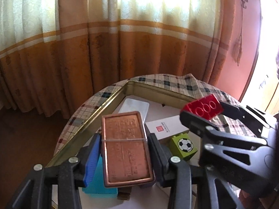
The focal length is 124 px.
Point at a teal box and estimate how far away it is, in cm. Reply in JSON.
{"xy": [99, 185], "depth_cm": 11.9}
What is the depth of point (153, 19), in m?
0.478
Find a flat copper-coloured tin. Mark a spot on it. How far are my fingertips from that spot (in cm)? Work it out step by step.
Where the fingertips would meet: pixel (123, 137), depth ≈ 13.1 cm
Flat copper-coloured tin: pixel (127, 148), depth ≈ 10.3 cm
Ahead = object depth - fingertip depth = 10.3 - 13.1 = -2.8 cm
Right of the fingertips ≈ 0.3 cm
Down from the fingertips ≈ 0.3 cm
Distance = √(ahead² + right² + down²) = √((-2.8)² + 0.3² + 0.3²) = 2.8 cm
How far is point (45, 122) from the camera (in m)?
0.990
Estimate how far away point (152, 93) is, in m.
0.288
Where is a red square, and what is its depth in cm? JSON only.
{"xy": [159, 129], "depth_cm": 19.9}
